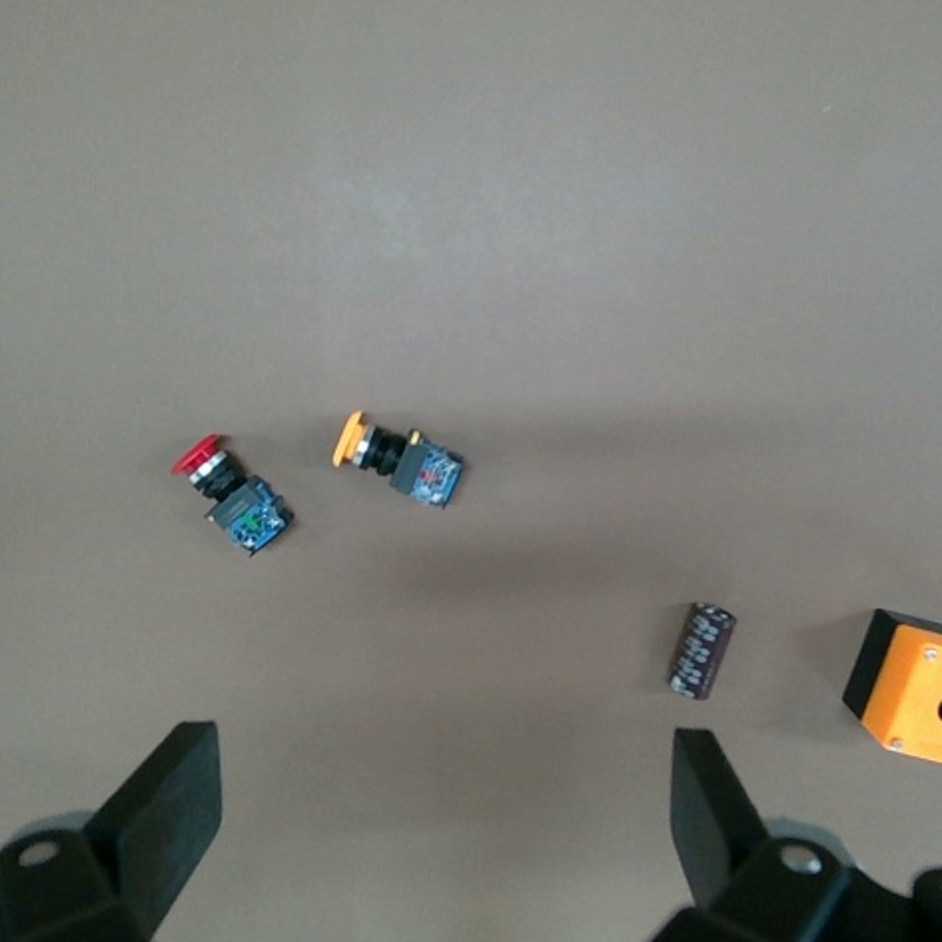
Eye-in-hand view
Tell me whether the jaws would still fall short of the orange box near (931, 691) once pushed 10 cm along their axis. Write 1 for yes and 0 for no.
1

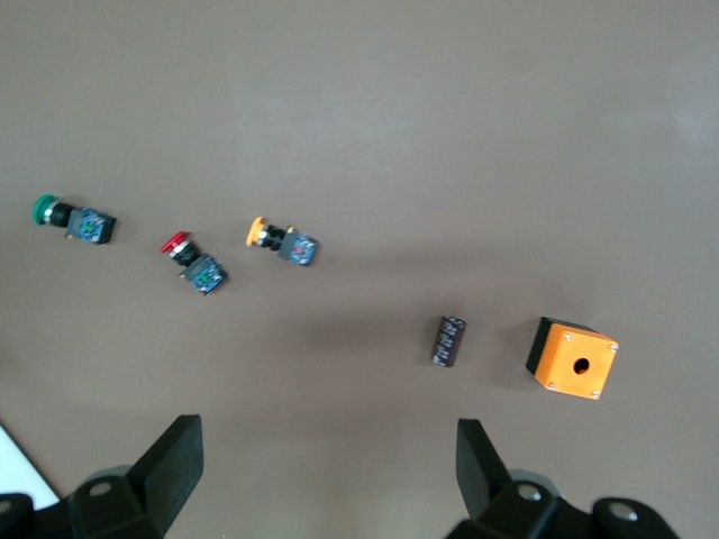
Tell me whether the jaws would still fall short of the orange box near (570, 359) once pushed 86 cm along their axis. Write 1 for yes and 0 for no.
0

